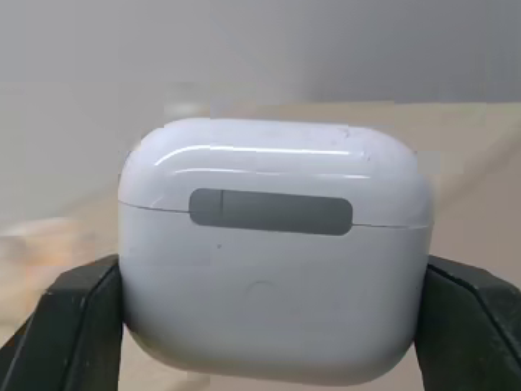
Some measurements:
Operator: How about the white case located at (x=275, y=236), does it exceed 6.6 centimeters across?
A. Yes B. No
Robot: B. No
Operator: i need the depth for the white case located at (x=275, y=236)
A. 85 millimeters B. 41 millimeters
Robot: A. 85 millimeters
